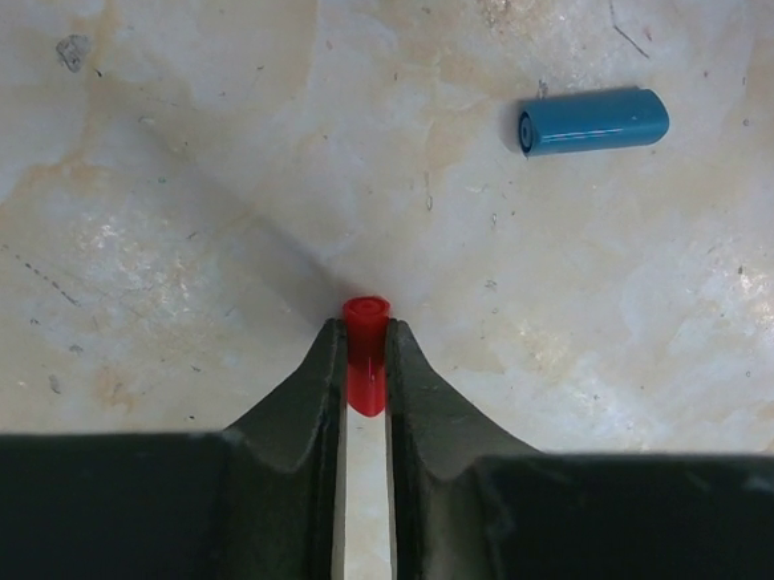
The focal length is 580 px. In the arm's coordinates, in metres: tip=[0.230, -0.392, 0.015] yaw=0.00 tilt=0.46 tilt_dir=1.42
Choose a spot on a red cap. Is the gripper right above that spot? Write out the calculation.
Red cap: pixel (368, 308)
Where the gripper would land: (367, 336)
Error right in the image ~ 0.000 m
Error up in the image ~ 0.008 m
Image right, in the arm's axes = (cos(yaw), sin(yaw)) = (cos(0.00), sin(0.00)) = (1.000, 0.000)
Image up, in the arm's axes = (-sin(yaw), cos(yaw)) = (0.000, 1.000)
Move = error right * image right + error up * image up = 0.000 * (1.000, 0.000) + 0.008 * (0.000, 1.000) = (0.000, 0.008) m
New position = tip + move = (0.230, -0.392) + (0.000, 0.008) = (0.230, -0.384) m
Length of the move = sqrt(0.000**2 + 0.008**2) = 0.008 m
Lined up (within 0.02 m)? 0.008 < 0.02, so yes
